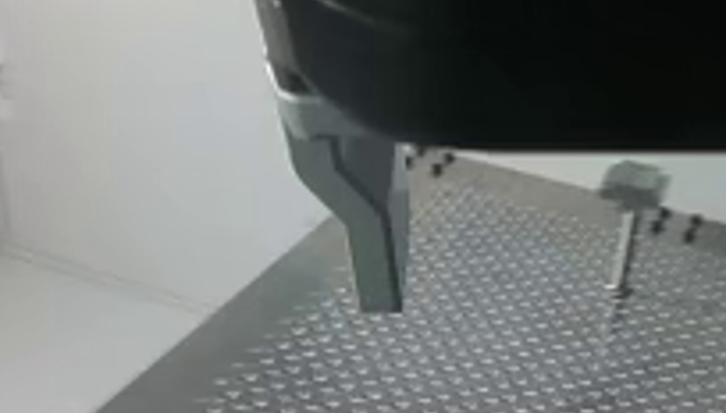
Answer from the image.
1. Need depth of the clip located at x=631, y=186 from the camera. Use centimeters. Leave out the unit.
74
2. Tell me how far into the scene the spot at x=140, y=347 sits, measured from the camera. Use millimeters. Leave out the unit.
1914
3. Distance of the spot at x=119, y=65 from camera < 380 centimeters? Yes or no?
yes
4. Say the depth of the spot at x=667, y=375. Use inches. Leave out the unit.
29
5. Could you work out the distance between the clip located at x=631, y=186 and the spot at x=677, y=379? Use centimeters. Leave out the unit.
14
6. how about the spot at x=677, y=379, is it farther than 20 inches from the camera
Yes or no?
yes
